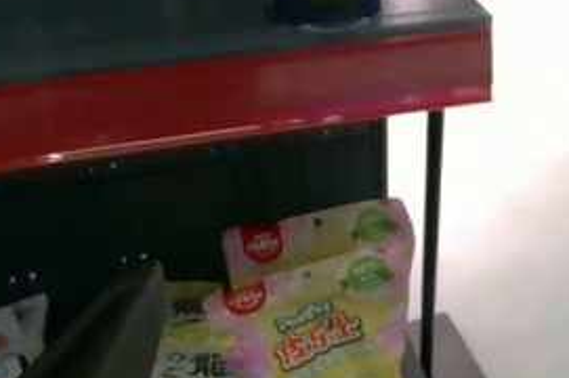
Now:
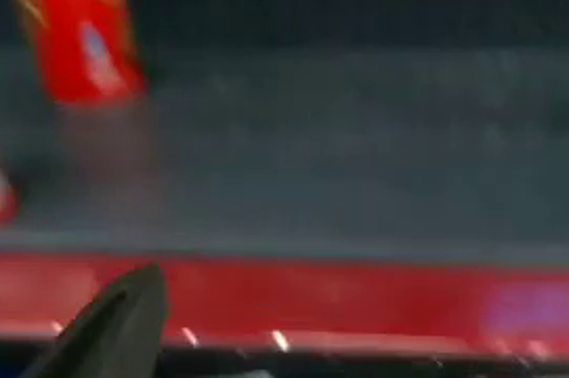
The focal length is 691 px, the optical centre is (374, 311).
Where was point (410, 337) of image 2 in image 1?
[97, 140]
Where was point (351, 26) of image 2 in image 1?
out of view
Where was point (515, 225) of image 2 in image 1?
[178, 30]
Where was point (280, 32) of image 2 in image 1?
out of view
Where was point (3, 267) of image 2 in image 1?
out of view
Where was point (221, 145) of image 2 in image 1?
out of view
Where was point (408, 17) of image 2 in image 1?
out of view
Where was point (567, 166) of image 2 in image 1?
out of view
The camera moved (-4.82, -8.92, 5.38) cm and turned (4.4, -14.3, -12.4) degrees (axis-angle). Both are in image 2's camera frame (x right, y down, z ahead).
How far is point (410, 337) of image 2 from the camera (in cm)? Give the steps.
Match in image 1: (97, 140)
Lens distortion: small
Corrected for the turn = (97, 140) rotated by (-4.4, 14.3, 12.4) degrees = (318, 170)
Shift in y = 170 - 337 = -167 px
Pixels from centre = 170 - 311 = -141 px
Depth = (focal length * move down - pixels from centre * move ahead) / shift = (691 * (-8.92) - (-141) * 5.38) / (-167) = (-6163.72 - (-758.58)) / (-167) = -5405.14 / (-167) = 32.4 cm
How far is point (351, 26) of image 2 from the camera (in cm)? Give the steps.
Match in image 1: out of view, so can't triangulate
Depth ~ 54.3 cm
